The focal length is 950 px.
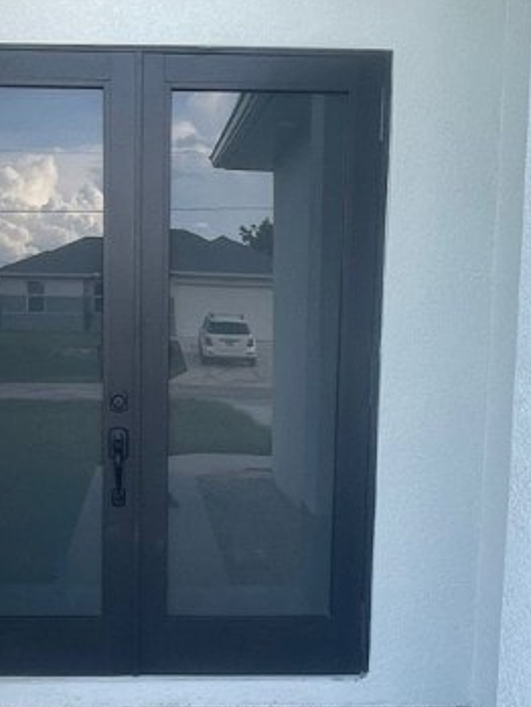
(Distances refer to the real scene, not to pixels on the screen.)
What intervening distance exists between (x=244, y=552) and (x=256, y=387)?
26.3 inches

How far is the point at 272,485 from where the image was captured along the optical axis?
379 centimetres

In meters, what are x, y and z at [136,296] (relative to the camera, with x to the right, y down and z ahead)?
(-0.51, -0.22, 3.68)

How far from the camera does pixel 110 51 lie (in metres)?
3.63

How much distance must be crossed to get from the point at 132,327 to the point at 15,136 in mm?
848

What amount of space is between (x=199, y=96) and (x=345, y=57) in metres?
0.57

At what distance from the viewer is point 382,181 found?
12.5 feet

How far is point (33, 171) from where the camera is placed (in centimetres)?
363

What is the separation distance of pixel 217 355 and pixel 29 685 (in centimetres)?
154

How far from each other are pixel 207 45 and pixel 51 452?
64.9 inches

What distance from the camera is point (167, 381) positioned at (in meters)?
3.71

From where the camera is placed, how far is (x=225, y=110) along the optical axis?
12.2ft

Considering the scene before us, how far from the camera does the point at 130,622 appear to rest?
3711 mm

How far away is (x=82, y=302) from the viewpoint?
144 inches

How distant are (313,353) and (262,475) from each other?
0.52m

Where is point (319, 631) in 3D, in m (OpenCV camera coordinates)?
(0.22, 1.13, 3.81)

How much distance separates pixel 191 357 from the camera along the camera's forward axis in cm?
373

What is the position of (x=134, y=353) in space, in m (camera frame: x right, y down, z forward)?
(-0.51, 0.00, 3.68)
